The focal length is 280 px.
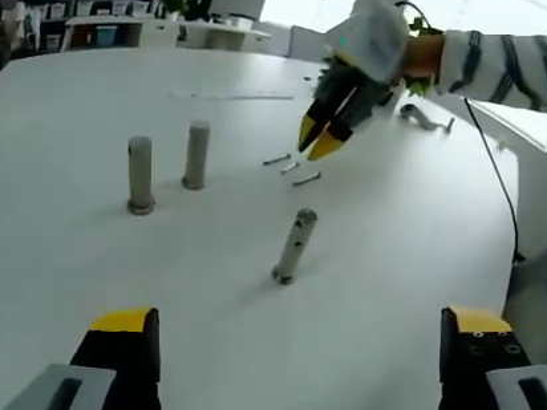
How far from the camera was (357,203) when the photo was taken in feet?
1.081

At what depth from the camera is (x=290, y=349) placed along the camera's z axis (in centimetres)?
16.6

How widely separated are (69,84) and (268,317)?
1.910 feet

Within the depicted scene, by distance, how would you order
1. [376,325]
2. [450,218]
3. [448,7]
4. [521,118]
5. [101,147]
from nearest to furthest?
[376,325] < [101,147] < [450,218] < [521,118] < [448,7]

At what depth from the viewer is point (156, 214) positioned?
233 mm

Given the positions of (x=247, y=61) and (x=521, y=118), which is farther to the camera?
(x=521, y=118)

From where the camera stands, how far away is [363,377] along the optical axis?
0.156m

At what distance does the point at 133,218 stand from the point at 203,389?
15.1cm

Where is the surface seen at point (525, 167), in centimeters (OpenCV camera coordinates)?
(204.7, -27.5, 160.4)

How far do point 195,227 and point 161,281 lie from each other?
0.064m

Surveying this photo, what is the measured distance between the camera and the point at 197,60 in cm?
78.0

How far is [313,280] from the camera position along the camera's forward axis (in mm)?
219

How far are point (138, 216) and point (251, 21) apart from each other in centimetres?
410.7

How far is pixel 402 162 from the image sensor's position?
0.491 metres

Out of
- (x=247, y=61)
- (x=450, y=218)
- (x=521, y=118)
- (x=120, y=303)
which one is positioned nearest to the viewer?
(x=120, y=303)

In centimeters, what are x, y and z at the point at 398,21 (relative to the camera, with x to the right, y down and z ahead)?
(11.0, -16.4, 19.5)

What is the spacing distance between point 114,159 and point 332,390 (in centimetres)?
30.0

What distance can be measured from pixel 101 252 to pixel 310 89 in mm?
742

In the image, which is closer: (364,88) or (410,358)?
(410,358)

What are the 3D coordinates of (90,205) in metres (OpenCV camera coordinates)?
(-0.166, 0.002, 0.217)

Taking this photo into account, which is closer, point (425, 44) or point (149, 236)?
point (149, 236)

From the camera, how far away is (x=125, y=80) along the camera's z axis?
19.61 inches

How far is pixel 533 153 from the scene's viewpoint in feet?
5.003
